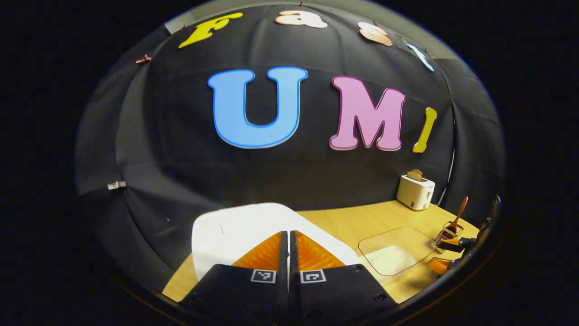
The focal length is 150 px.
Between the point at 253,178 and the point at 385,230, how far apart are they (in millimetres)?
607

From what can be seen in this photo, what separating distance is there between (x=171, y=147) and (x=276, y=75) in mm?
491

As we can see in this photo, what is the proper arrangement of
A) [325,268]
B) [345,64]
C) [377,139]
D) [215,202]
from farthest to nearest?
[215,202] > [377,139] > [345,64] > [325,268]

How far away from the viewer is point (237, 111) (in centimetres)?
41.0

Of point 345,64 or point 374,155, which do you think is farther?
point 374,155

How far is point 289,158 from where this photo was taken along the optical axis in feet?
1.671

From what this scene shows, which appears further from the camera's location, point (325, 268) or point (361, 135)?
point (361, 135)

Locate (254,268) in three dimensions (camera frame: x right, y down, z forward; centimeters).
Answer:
(-2.2, 7.4, 7.2)

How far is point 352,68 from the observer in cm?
37.1

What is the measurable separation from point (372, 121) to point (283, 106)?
0.331 m

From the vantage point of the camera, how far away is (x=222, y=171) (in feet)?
1.656

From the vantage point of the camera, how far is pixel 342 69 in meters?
0.375

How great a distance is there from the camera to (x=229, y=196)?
1.850 ft

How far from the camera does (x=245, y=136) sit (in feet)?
1.469

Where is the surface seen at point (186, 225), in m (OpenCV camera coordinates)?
(-0.491, 0.306, 0.519)

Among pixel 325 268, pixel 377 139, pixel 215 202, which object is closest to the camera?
pixel 325 268

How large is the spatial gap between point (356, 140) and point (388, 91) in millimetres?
291

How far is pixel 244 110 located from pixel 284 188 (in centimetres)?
36.0

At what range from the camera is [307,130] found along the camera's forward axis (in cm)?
46.6

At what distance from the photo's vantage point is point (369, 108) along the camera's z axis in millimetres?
432

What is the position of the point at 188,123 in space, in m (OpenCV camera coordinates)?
(-0.359, -0.182, 0.404)

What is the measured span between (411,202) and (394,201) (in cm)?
13.2

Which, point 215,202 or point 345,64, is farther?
point 215,202
